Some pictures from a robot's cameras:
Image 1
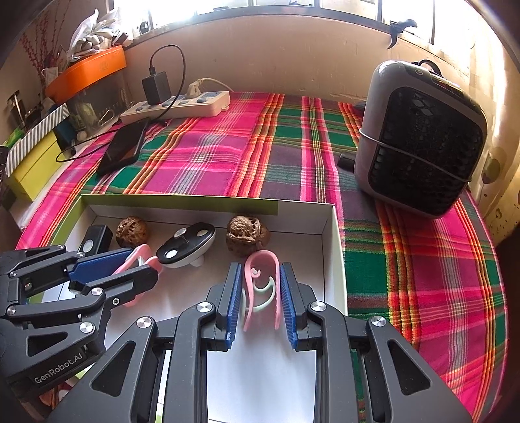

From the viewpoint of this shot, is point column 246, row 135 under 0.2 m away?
No.
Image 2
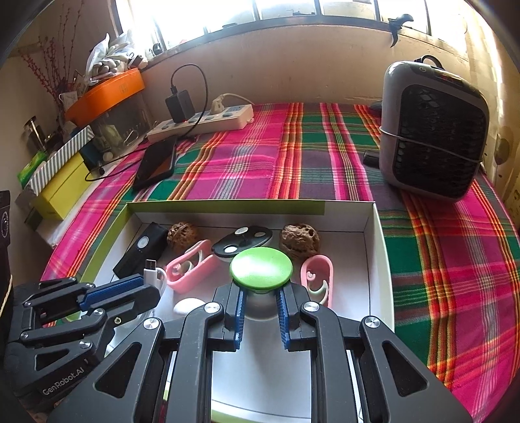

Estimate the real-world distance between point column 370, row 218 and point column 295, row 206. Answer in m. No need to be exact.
0.06 m.
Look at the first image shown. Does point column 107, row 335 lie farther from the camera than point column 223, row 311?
Yes.
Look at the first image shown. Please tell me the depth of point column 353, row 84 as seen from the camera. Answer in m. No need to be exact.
0.33 m.
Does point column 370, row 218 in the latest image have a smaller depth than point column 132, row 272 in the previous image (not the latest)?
No.
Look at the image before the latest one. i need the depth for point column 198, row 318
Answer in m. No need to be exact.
0.07 m.
